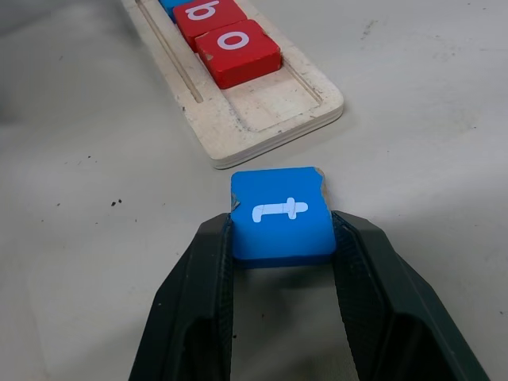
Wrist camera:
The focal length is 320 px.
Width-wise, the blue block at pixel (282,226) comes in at 2.9cm.
